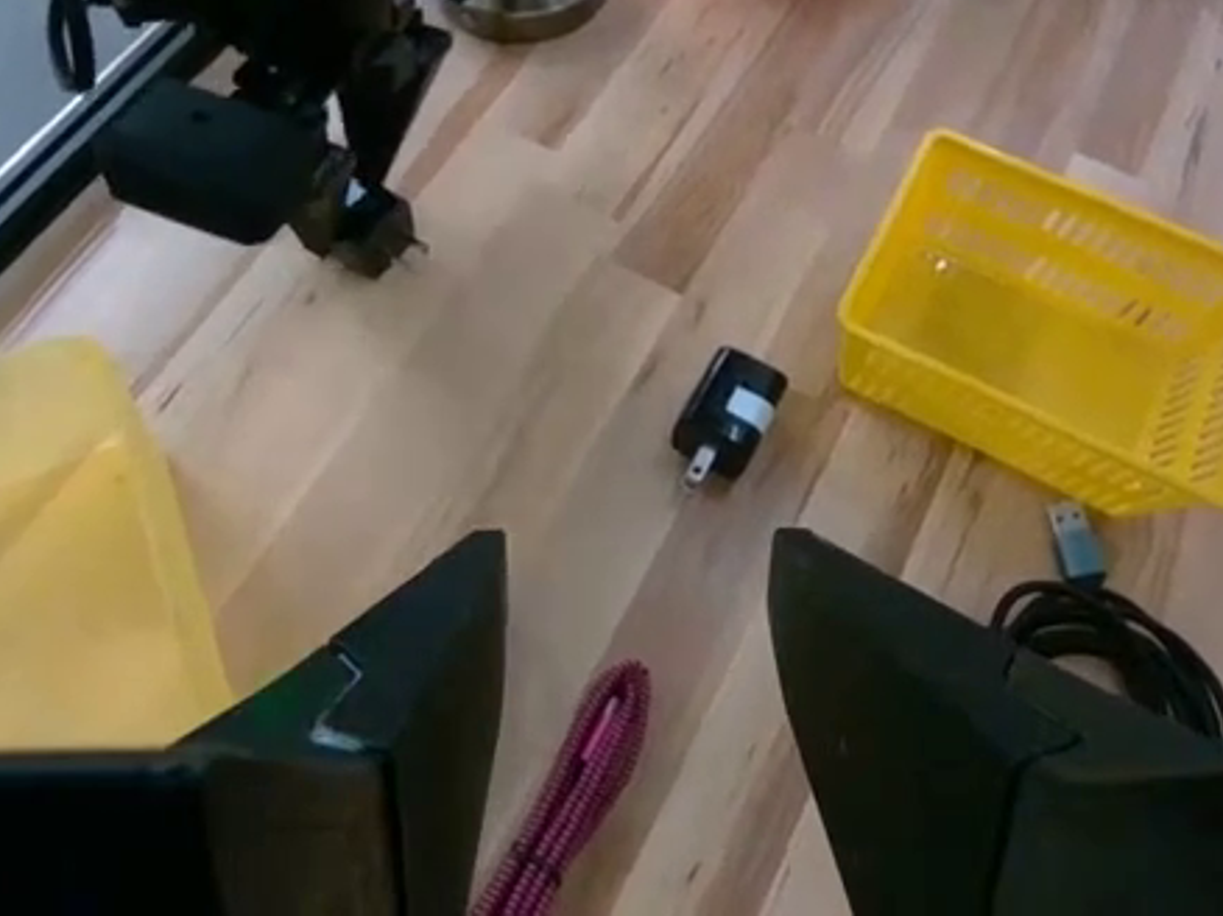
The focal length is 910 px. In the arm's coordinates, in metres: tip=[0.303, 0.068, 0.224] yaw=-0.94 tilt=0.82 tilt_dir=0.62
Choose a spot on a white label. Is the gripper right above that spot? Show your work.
White label: pixel (749, 409)
Spot straight below the gripper: (599, 775)
Offset right in the picture ≈ 0.060 m
Offset up in the picture ≈ 0.133 m
Picture right, in the arm's axes = (cos(yaw), sin(yaw)) = (cos(-0.94), sin(-0.94)) = (0.590, -0.808)
Picture up, in the arm's axes = (-sin(yaw), cos(yaw)) = (0.808, 0.590)
Move = offset right · picture right + offset up · picture up = 0.060 · (0.590, -0.808) + 0.133 · (0.808, 0.590) = (0.143, 0.030) m
Target = tip + move = (0.303, 0.068) + (0.143, 0.030) = (0.446, 0.098) m
Length of the move = √(0.143² + 0.030²) = 0.146 m
Lined up (within 0.02 m)? 0.146 ≥ 0.02, so no
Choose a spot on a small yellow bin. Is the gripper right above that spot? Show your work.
Small yellow bin: pixel (1065, 330)
Spot straight below the gripper: (599, 775)
Offset right in the picture ≈ 0.217 m
Offset up in the picture ≈ 0.191 m
Picture right, in the arm's axes = (cos(yaw), sin(yaw)) = (cos(-0.94), sin(-0.94)) = (0.590, -0.808)
Picture up, in the arm's axes = (-sin(yaw), cos(yaw)) = (0.808, 0.590)
Move = offset right · picture right + offset up · picture up = 0.217 · (0.590, -0.808) + 0.191 · (0.808, 0.590) = (0.282, -0.063) m
Target = tip + move = (0.303, 0.068) + (0.282, -0.063) = (0.585, 0.005) m
Length of the move = √(0.282² + (-0.063)²) = 0.289 m
Lined up (within 0.02 m)? 0.289 ≥ 0.02, so no
